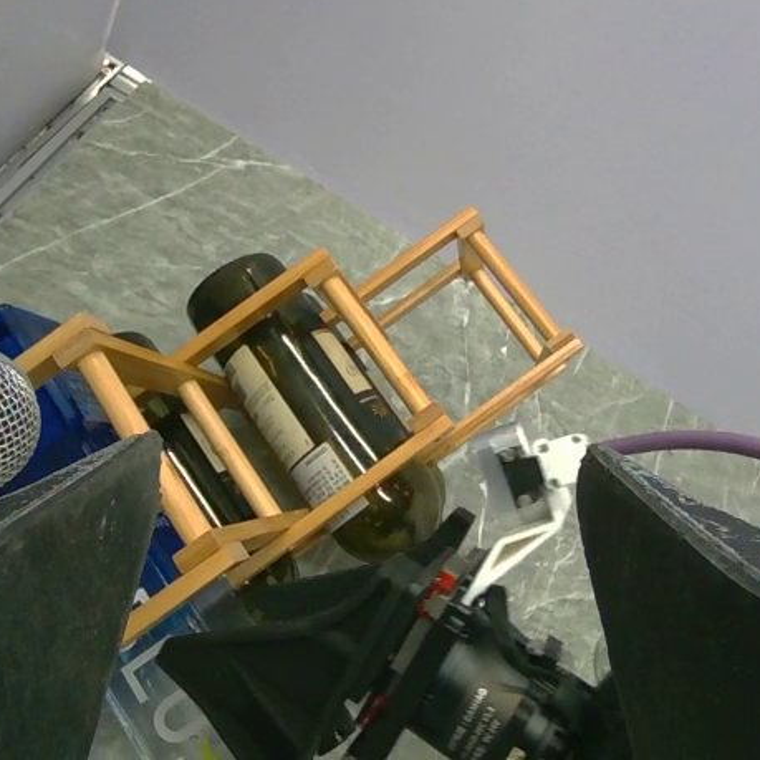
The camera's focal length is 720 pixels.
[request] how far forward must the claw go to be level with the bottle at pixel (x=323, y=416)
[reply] around 6.6 in
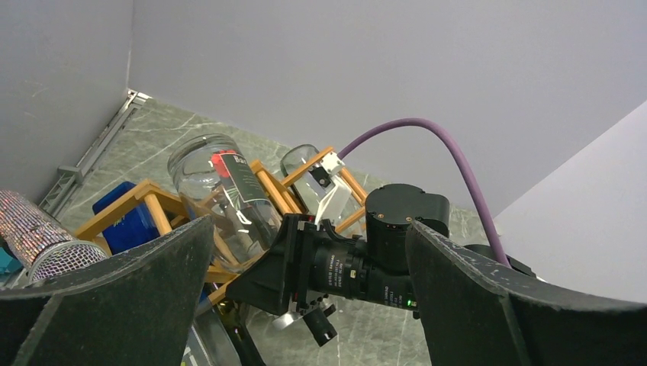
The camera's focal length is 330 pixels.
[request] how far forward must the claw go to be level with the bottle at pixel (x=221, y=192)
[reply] around 5.6 in
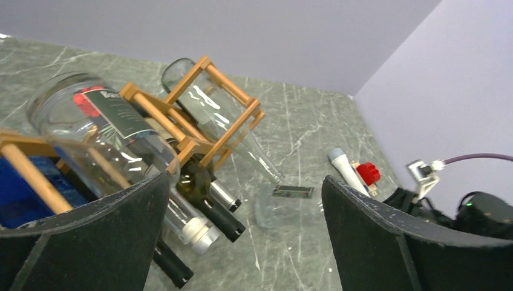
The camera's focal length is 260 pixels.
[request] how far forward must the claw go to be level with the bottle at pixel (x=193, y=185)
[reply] around 4.6 in
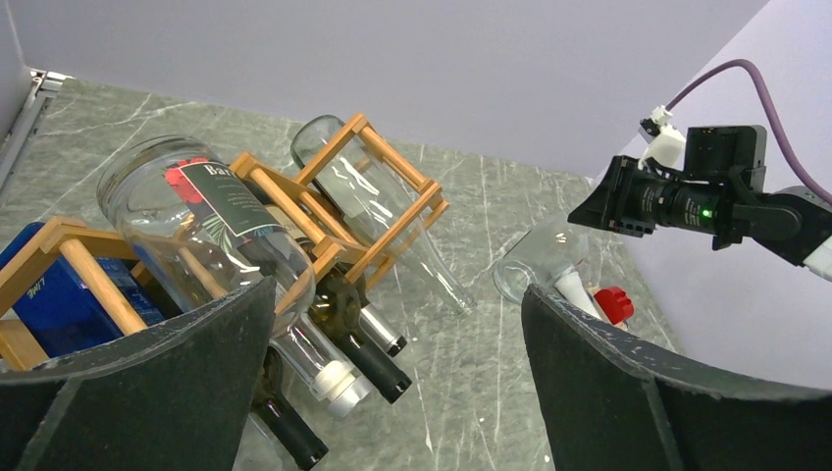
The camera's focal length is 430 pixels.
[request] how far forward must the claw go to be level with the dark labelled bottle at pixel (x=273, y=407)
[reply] around 1.9 in
